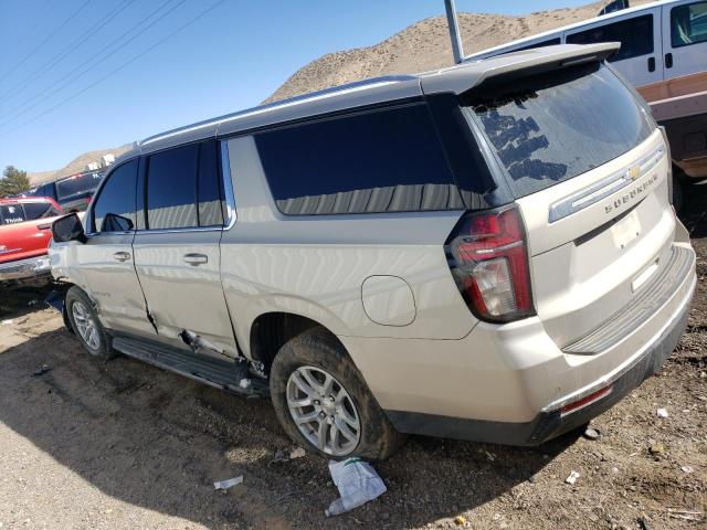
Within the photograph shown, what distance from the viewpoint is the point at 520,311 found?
2232mm

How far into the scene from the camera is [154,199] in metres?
4.09

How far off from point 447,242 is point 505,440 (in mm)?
917

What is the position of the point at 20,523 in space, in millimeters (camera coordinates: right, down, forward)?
(-1992, 1550, 3330)

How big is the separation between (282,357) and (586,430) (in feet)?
5.66

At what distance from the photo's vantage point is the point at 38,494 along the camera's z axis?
359 cm

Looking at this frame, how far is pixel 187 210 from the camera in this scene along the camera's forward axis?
3.71 meters

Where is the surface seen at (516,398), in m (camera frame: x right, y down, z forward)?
(0.66, 0.54, 2.27)

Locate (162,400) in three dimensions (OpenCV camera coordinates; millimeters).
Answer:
(-1580, 1122, 4617)

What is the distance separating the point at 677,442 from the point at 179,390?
3.68 metres

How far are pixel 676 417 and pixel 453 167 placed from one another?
76.7 inches

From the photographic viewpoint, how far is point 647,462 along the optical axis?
8.96ft

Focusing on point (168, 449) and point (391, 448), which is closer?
point (391, 448)

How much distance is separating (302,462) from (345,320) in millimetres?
1164

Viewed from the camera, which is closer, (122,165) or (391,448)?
(391,448)

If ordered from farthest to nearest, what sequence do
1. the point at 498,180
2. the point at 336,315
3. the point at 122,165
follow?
the point at 122,165, the point at 336,315, the point at 498,180

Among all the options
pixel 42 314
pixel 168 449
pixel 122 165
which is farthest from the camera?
pixel 42 314

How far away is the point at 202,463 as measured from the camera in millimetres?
3566

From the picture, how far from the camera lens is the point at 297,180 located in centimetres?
294

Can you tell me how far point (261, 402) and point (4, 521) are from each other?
1.72 metres

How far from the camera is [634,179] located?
268 centimetres

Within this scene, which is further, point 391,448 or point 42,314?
point 42,314

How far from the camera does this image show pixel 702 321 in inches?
153
